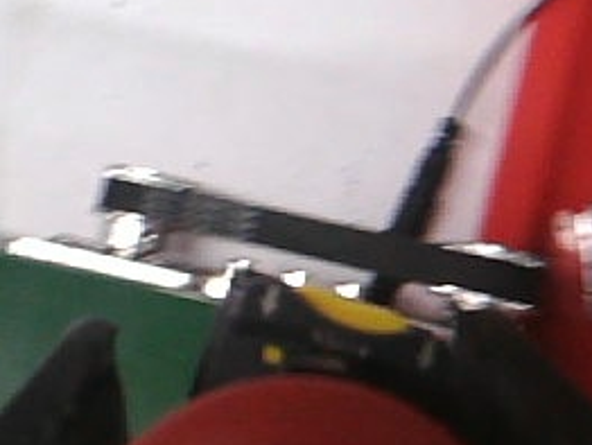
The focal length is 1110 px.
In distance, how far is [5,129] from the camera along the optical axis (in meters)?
0.340

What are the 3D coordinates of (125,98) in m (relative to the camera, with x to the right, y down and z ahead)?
(-0.053, -0.038, 0.340)

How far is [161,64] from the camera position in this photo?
0.341 meters

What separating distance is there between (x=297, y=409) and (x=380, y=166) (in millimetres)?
251

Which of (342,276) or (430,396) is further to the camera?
(342,276)

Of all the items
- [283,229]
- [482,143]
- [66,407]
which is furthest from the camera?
[482,143]

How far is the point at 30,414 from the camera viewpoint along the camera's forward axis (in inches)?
3.68

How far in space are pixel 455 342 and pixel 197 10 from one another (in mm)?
250

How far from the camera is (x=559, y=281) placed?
33.0cm

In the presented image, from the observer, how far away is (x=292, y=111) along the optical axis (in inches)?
13.36

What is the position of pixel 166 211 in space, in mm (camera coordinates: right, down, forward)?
(-33, -3, 284)

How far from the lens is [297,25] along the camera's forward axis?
341 mm

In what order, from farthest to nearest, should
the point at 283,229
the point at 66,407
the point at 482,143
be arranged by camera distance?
the point at 482,143 > the point at 283,229 > the point at 66,407

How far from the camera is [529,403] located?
0.095 meters

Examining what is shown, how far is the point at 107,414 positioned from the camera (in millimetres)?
102

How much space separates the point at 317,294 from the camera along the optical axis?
0.107 metres

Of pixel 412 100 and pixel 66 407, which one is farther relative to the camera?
pixel 412 100

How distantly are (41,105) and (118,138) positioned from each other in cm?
2.6

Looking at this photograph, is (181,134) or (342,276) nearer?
(342,276)

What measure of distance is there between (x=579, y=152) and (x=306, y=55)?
0.286ft

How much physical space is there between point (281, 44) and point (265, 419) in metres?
0.262

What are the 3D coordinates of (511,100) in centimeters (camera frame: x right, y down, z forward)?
(6.0, -3.4, 30.9)

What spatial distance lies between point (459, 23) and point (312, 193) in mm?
70
